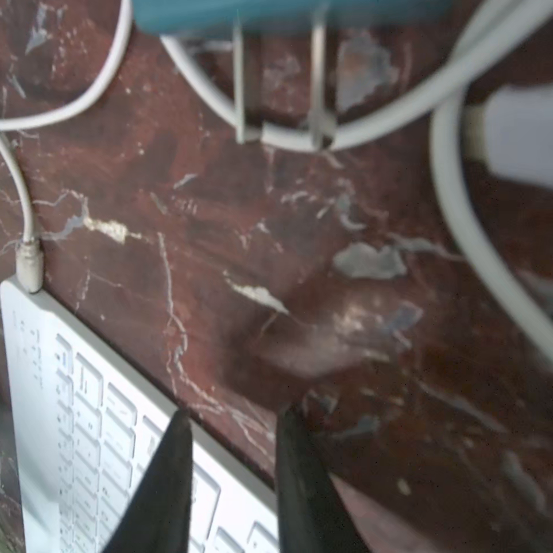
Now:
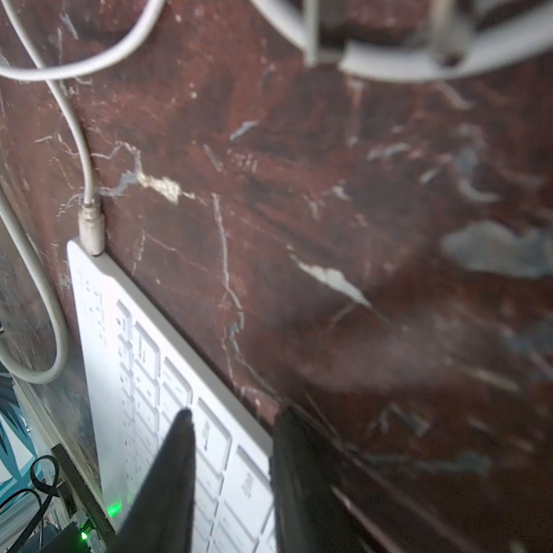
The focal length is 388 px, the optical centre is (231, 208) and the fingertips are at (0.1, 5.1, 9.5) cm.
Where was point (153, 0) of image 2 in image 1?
[104, 73]
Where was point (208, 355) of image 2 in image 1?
[154, 376]
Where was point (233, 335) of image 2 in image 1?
[177, 357]
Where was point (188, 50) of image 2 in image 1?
[137, 116]
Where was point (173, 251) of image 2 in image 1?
[119, 287]
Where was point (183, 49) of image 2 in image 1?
[132, 115]
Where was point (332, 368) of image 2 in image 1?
[263, 371]
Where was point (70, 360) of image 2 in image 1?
out of view
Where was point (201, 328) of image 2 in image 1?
[146, 355]
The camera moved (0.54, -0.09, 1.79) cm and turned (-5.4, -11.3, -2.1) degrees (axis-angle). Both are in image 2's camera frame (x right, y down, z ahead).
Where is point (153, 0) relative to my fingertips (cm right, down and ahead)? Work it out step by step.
Same point in image 1: (104, 73)
Lens distortion: small
Corrected for the turn = (104, 73) rotated by (5.4, 11.3, 2.1) degrees = (187, 34)
Parallax in x = 187 − 153 = 34 px
Pixels from centre = 187 − 231 = -44 px
Depth = (focal length × move right − pixels from centre × move ahead) ÷ parallax = (388 × 0.54 − (-44) × 1.79) ÷ 34 = (209.52 − (-78.76)) ÷ 34 = 288.28 ÷ 34 = 8.5 cm
Right of the camera ≈ -1.7 cm
Down from the camera ≈ -4.3 cm
Offset = (right, down, depth) − fingertips = (-1.7, -4.3, 8.5) − (0.1, 5.1, 9.5) = (-1.8, -9.4, -1.0) cm
Between the fingers? no
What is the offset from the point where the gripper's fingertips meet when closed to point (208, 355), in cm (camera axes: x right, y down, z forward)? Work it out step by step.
Same point in image 1: (154, 376)
Lens distortion: small, but non-square pixels can throw off triangulation
Estimated depth ≈ 11.4 cm
Right of the camera ≈ -0.7 cm
Down from the camera ≈ 4.0 cm
Offset = (right, down, depth) − fingertips = (-0.7, 4.0, 11.4) − (0.1, 5.1, 9.5) = (-0.8, -1.1, 1.9) cm
Between the fingers? no
